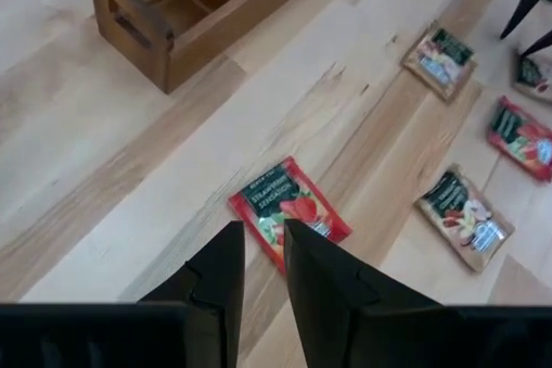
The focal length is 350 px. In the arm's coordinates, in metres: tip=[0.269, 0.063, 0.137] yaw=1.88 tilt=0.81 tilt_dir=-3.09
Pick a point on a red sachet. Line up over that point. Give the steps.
Red sachet: pixel (531, 144)
Going straight down, the gripper lands at: (196, 290)
Error right in the picture ≈ 0.318 m
Error up in the picture ≈ 0.140 m
Picture right, in the arm's axes = (cos(yaw), sin(yaw)) = (cos(1.88), sin(1.88)) = (-0.304, 0.953)
Picture up, in the arm's axes = (-sin(yaw), cos(yaw)) = (-0.953, -0.304)
Move = error right × picture right + error up × picture up = 0.318 × (-0.304, 0.953) + 0.140 × (-0.953, -0.304) = (-0.230, 0.260) m
Goal = tip + move = (0.269, 0.063) + (-0.230, 0.260) = (0.039, 0.323) m
Length of the move = √((-0.230)² + 0.260²) = 0.347 m
Lined up already (within 0.02 m)? 0.347 ≥ 0.02, so no
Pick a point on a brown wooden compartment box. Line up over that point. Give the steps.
Brown wooden compartment box: pixel (168, 3)
Going straight down, the gripper lands at: (196, 290)
Error right in the picture ≈ -0.038 m
Error up in the picture ≈ 0.229 m
Picture right, in the arm's axes = (cos(yaw), sin(yaw)) = (cos(1.88), sin(1.88)) = (-0.304, 0.953)
Picture up, in the arm's axes = (-sin(yaw), cos(yaw)) = (-0.953, -0.304)
Move = error right × picture right + error up × picture up = -0.038 × (-0.304, 0.953) + 0.229 × (-0.953, -0.304) = (-0.207, -0.106) m
Goal = tip + move = (0.269, 0.063) + (-0.207, -0.106) = (0.062, -0.043) m
Length of the move = √((-0.207)² + (-0.106)²) = 0.233 m
Lined up already (within 0.02 m)? 0.233 ≥ 0.02, so no
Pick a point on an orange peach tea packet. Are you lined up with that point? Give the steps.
Orange peach tea packet: pixel (454, 205)
Going straight down, the gripper lands at: (196, 290)
Error right in the picture ≈ 0.214 m
Error up in the picture ≈ 0.072 m
Picture right, in the arm's axes = (cos(yaw), sin(yaw)) = (cos(1.88), sin(1.88)) = (-0.304, 0.953)
Picture up, in the arm's axes = (-sin(yaw), cos(yaw)) = (-0.953, -0.304)
Move = error right × picture right + error up × picture up = 0.214 × (-0.304, 0.953) + 0.072 × (-0.953, -0.304) = (-0.134, 0.182) m
Goal = tip + move = (0.269, 0.063) + (-0.134, 0.182) = (0.135, 0.245) m
Length of the move = √((-0.134)² + 0.182²) = 0.226 m
Lined up (within 0.02 m)? 0.226 ≥ 0.02, so no
